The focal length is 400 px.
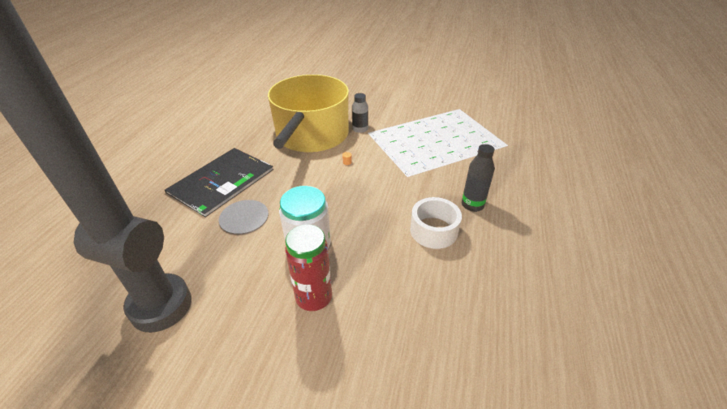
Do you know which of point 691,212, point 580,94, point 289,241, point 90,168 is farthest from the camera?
point 580,94

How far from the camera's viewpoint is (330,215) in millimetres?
825

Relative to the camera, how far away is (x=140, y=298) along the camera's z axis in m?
0.596

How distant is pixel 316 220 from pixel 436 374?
30.8cm

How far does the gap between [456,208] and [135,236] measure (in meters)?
0.542

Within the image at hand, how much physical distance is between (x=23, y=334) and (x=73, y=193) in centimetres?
34.5

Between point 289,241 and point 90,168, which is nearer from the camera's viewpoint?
point 90,168

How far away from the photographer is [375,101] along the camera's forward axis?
1.193m

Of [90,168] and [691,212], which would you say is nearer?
[90,168]

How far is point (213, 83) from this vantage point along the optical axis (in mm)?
1282

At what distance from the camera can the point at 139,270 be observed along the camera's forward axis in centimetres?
54.1

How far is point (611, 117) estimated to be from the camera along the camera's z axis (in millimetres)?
1118

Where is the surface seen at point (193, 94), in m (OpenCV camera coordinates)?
(-0.527, -0.341, 1.228)

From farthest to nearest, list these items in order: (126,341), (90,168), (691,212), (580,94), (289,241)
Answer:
(580,94)
(691,212)
(126,341)
(289,241)
(90,168)

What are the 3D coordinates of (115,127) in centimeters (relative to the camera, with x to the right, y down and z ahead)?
(-67.9, -21.0, 108.4)

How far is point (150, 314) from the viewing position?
24.10 inches

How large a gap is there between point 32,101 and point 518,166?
2.931ft

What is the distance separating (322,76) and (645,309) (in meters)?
0.873

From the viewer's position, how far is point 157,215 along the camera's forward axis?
82.7 cm

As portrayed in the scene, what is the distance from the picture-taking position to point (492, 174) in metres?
0.775

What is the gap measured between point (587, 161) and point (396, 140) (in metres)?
0.467

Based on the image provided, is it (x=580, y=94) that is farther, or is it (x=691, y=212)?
(x=580, y=94)

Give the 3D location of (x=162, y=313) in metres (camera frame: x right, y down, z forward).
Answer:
(-0.311, 0.169, 0.613)
